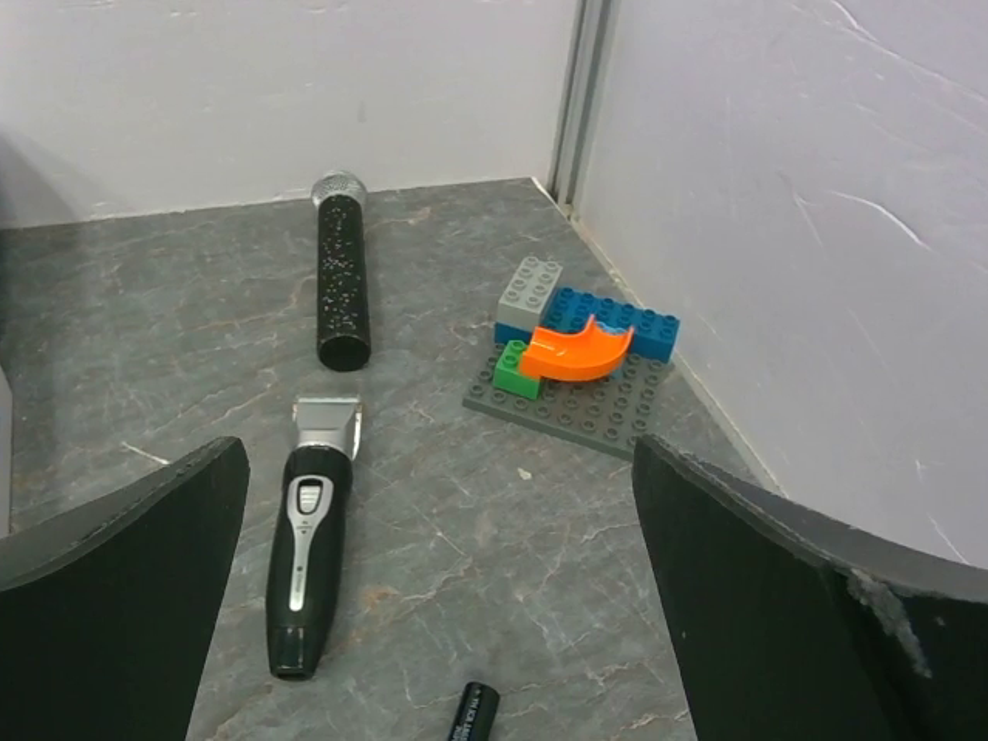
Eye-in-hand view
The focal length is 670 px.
Prompt: To get the black-and-silver hair clipper sliding toward the small black cylinder @ (470,712), which side of it do I hit, right or left, camera view?
[A] left
[B] right
Response: A

Prompt: Is it accurate to tell a viewer of this photo that the small black cylinder @ (470,712) sits on the left side of the black-and-silver hair clipper?
[A] no
[B] yes
Response: A

